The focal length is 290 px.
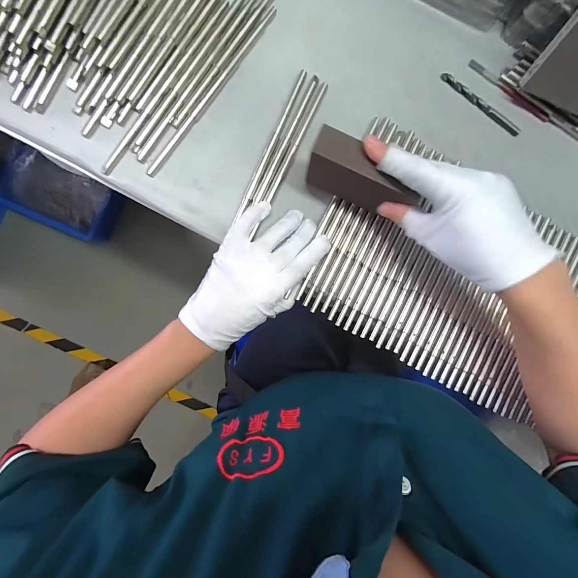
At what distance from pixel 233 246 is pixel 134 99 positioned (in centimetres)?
17.4

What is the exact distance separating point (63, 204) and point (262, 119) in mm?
853

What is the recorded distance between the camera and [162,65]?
0.935 feet

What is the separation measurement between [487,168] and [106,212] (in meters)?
1.01

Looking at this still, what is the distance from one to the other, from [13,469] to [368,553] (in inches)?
10.95

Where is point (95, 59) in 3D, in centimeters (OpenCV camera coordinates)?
(-18.2, -21.6, 27.4)

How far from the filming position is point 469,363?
1.037 feet

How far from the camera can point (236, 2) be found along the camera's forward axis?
29.5cm

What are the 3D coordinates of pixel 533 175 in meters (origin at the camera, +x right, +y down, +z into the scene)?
(0.273, -0.127, 0.325)

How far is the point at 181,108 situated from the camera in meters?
0.29

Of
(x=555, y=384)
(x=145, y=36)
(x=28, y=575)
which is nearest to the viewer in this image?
(x=28, y=575)

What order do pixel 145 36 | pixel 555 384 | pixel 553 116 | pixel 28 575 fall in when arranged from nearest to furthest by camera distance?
pixel 28 575, pixel 555 384, pixel 145 36, pixel 553 116

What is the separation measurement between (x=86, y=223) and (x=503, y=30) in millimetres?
1027

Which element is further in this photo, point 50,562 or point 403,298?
point 403,298

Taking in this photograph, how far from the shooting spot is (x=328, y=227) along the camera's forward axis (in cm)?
30.4

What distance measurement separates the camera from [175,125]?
11.53 inches

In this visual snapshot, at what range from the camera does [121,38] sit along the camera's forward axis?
0.28m

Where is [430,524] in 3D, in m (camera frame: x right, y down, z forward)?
(0.081, 0.136, 0.168)

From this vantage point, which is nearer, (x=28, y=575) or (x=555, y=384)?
(x=28, y=575)

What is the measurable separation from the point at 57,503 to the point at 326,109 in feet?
1.36

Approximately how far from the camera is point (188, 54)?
0.29 m

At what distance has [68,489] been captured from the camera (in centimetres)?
22.6

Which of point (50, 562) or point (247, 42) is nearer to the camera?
point (50, 562)
